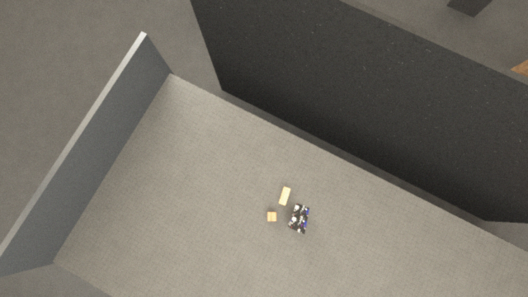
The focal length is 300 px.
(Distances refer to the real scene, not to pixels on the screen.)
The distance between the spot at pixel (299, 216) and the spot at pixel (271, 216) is 11 centimetres.
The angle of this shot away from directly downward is 11 degrees.
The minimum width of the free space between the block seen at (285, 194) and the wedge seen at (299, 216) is 4 centimetres.
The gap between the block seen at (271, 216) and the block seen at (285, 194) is 4 centimetres.
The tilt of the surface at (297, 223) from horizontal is 51 degrees.
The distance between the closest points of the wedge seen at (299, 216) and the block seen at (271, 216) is 5 centimetres.
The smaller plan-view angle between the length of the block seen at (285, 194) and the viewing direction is 19 degrees.
